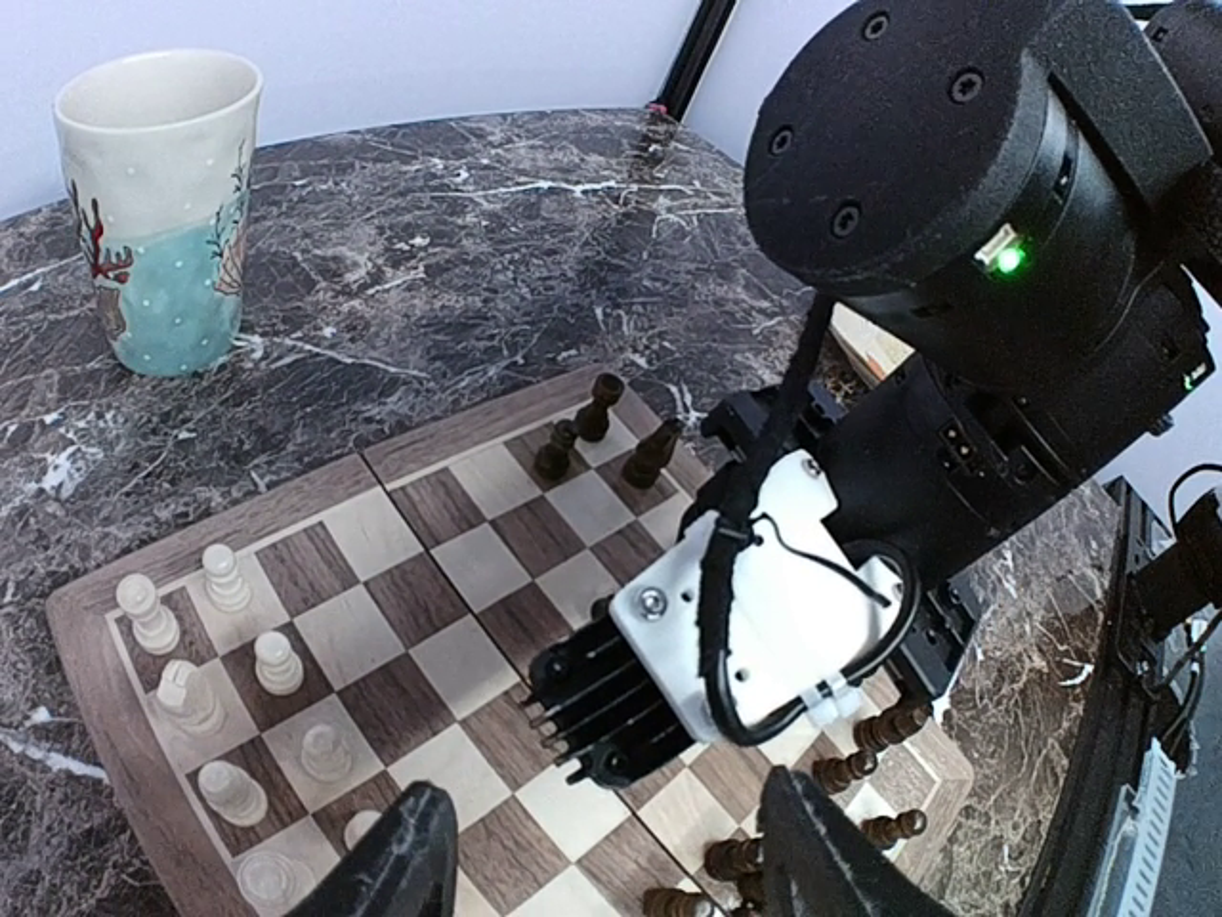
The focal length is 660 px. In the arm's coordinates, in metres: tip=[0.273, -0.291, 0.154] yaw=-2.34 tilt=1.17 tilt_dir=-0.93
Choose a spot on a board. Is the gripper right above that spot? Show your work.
Board: pixel (417, 564)
Spot straight below the gripper: (471, 877)
Offset right in the picture ≈ -0.034 m
Offset up in the picture ≈ 0.108 m
Picture right, in the arm's axes = (cos(yaw), sin(yaw)) = (cos(-2.34), sin(-2.34)) = (-0.696, -0.718)
Picture up, in the arm's axes = (-sin(yaw), cos(yaw)) = (0.718, -0.696)
Move = offset right · picture right + offset up · picture up = -0.034 · (-0.696, -0.718) + 0.108 · (0.718, -0.696) = (0.101, -0.051) m
Target = tip + move = (0.273, -0.291) + (0.101, -0.051) = (0.374, -0.342) m
Distance to move = √(0.101² + (-0.051)²) = 0.113 m
Lined up (within 0.02 m)? 0.113 ≥ 0.02, so no
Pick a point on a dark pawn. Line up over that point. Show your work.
Dark pawn: pixel (592, 421)
Spot straight below the gripper: (471, 877)
Offset right in the picture ≈ 0.033 m
Offset up in the picture ≈ 0.192 m
Picture right, in the arm's axes = (cos(yaw), sin(yaw)) = (cos(-2.34), sin(-2.34)) = (-0.696, -0.718)
Picture up, in the arm's axes = (-sin(yaw), cos(yaw)) = (0.718, -0.696)
Move = offset right · picture right + offset up · picture up = 0.033 · (-0.696, -0.718) + 0.192 · (0.718, -0.696) = (0.115, -0.157) m
Target = tip + move = (0.273, -0.291) + (0.115, -0.157) = (0.388, -0.448) m
Distance to move = √(0.115² + (-0.157)²) = 0.195 m
Lined up before the move (within 0.02 m)? 0.195 ≥ 0.02, so no
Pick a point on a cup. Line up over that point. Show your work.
Cup: pixel (155, 128)
Spot straight below the gripper: (471, 877)
Offset right in the picture ≈ -0.165 m
Offset up in the picture ≈ 0.185 m
Picture right, in the arm's axes = (cos(yaw), sin(yaw)) = (cos(-2.34), sin(-2.34)) = (-0.696, -0.718)
Picture up, in the arm's axes = (-sin(yaw), cos(yaw)) = (0.718, -0.696)
Move = offset right · picture right + offset up · picture up = -0.165 · (-0.696, -0.718) + 0.185 · (0.718, -0.696) = (0.248, -0.010) m
Target = tip + move = (0.273, -0.291) + (0.248, -0.010) = (0.521, -0.301) m
Distance to move = √(0.248² + (-0.010)²) = 0.248 m
Lined up before the move (within 0.02 m)? 0.248 ≥ 0.02, so no
